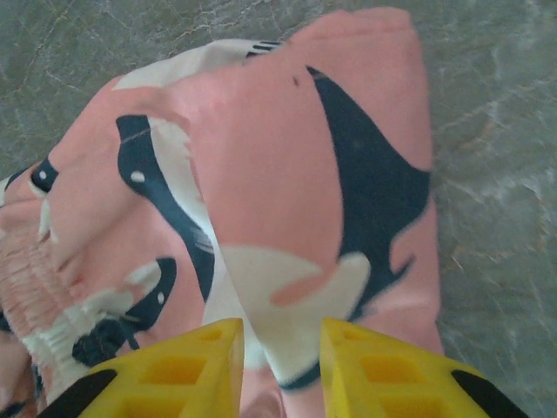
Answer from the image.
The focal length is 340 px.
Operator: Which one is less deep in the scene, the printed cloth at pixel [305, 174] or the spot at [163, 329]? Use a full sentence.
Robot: Between the printed cloth at pixel [305, 174] and the spot at [163, 329], the one closer to the camera is the printed cloth at pixel [305, 174].
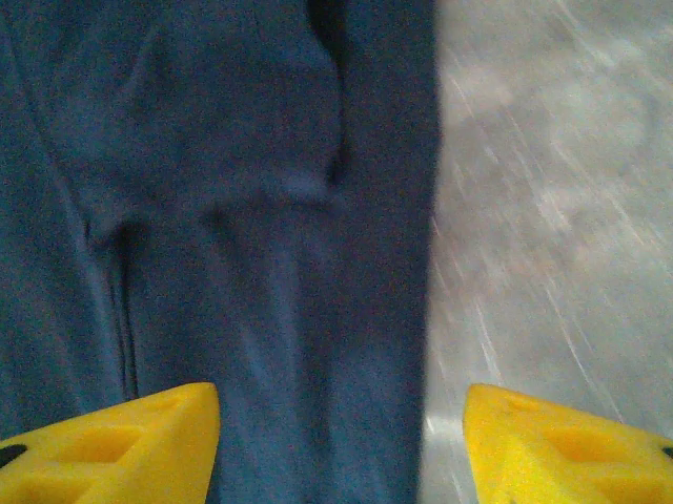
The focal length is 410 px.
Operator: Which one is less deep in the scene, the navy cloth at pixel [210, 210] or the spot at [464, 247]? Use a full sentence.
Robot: Between the navy cloth at pixel [210, 210] and the spot at [464, 247], the one closer to the camera is the spot at [464, 247].
